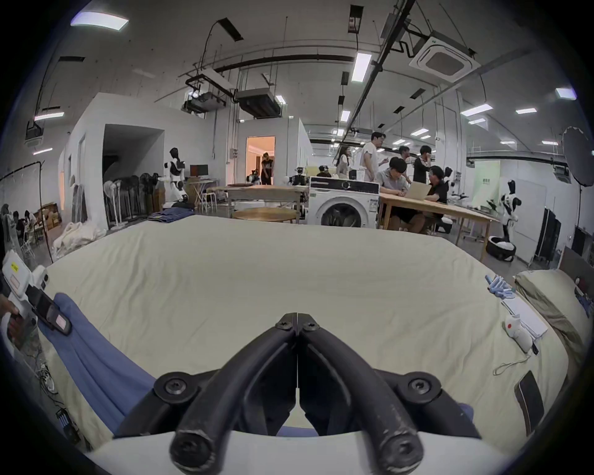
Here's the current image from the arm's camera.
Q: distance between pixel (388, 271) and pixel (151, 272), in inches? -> 28 inches.
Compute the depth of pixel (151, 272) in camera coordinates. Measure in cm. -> 39 centimetres.
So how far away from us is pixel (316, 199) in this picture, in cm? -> 141 centimetres.
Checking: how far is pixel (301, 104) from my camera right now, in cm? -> 639 centimetres.
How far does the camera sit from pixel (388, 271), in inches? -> 20 inches.
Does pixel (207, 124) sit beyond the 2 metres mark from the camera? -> Yes.
